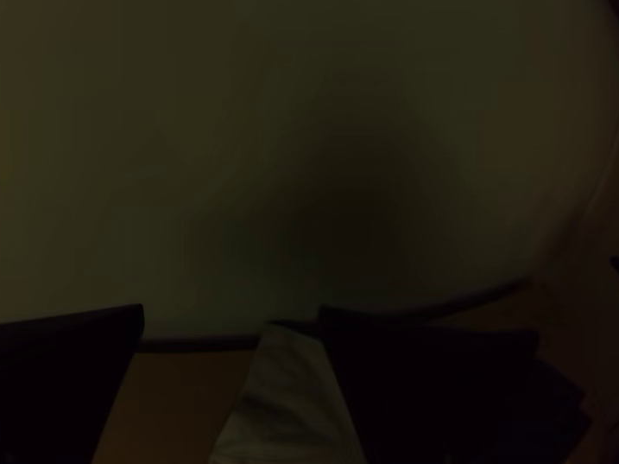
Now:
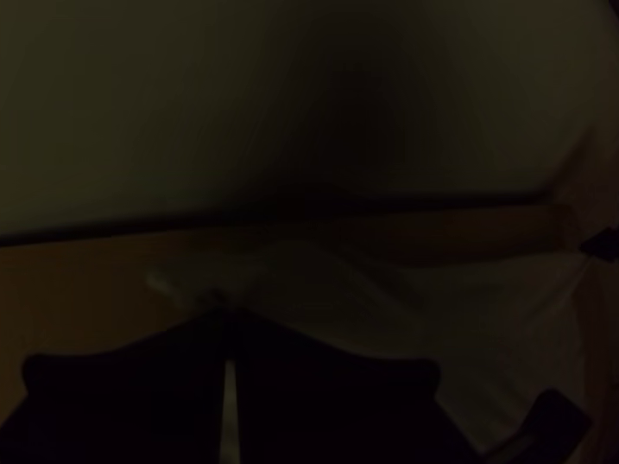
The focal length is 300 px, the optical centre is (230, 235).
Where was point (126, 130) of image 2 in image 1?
[176, 290]
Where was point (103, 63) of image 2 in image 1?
[168, 253]
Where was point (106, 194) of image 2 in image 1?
[155, 325]
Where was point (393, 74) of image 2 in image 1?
[349, 249]
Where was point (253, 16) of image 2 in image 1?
[258, 232]
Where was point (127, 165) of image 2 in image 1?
[173, 309]
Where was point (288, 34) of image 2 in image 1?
[278, 239]
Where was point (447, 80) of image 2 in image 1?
[392, 241]
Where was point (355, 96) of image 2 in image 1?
[323, 266]
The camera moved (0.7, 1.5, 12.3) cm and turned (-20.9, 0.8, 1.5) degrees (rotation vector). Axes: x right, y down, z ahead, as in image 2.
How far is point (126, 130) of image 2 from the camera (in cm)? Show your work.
Match in image 1: (176, 290)
Lens distortion: too large to triangulate
Depth by eye ~ 17.4 cm
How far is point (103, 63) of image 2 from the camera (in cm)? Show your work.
Match in image 1: (168, 253)
Lens distortion: too large to triangulate
Depth by eye ~ 13.0 cm
